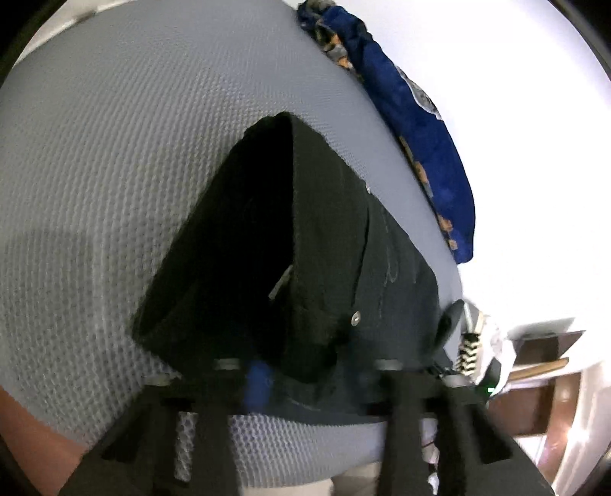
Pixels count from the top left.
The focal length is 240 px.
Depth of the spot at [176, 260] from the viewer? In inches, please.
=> Depth: 4.7 in.
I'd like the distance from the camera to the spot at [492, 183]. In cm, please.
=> I'd say 47.4 cm.
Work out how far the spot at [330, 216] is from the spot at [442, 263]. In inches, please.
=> Just about 21.0 in.
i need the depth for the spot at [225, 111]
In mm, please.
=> The spot at [225, 111] sits about 151 mm away.
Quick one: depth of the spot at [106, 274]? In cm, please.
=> Estimated at 9.0 cm.
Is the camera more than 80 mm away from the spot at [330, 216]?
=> yes
